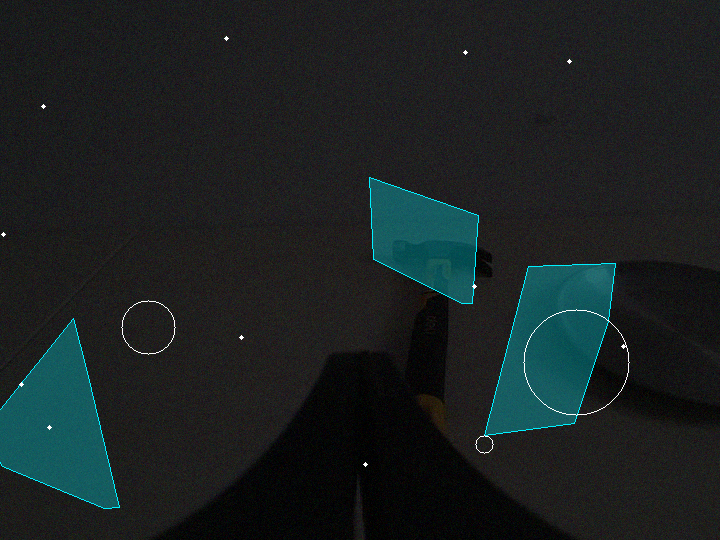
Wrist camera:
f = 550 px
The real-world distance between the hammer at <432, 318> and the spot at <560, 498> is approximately 166 mm.
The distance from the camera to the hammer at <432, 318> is 456 mm.
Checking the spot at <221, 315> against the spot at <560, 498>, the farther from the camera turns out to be the spot at <221, 315>.
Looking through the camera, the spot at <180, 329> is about 510 mm away.
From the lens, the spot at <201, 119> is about 648 mm away.
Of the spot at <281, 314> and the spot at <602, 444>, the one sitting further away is the spot at <281, 314>.
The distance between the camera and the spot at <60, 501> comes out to 345 mm.
